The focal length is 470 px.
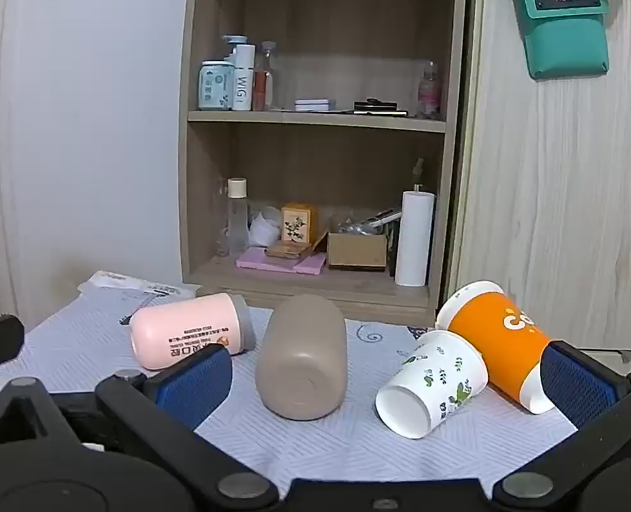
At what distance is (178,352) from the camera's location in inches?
16.96

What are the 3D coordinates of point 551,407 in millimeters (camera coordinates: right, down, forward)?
(215, 145, 391)

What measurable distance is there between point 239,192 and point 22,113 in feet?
2.888

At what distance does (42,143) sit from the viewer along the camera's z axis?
4.216 feet

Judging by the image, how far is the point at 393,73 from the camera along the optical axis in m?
0.995

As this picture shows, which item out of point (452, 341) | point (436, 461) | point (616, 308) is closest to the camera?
point (436, 461)

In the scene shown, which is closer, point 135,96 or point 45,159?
point 135,96

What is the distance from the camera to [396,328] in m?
0.553

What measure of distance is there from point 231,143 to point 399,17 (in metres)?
0.468

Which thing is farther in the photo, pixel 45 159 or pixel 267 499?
pixel 45 159

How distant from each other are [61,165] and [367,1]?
993mm

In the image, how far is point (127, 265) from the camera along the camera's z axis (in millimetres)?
1352

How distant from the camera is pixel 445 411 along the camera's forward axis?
35.1cm

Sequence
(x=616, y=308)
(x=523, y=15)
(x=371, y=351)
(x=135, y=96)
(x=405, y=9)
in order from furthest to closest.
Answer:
1. (x=135, y=96)
2. (x=405, y=9)
3. (x=616, y=308)
4. (x=523, y=15)
5. (x=371, y=351)

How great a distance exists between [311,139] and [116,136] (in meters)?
0.584

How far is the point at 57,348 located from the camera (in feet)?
1.511

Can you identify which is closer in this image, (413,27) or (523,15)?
(523,15)

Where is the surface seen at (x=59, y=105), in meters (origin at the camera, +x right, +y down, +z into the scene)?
(-0.782, -0.435, 1.242)

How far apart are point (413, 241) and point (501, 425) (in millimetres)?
543

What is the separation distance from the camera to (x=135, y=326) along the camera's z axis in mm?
430

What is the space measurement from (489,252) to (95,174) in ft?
3.626

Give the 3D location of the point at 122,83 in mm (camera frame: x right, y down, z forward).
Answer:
(-547, -465, 1192)

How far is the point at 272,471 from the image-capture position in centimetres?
32.4
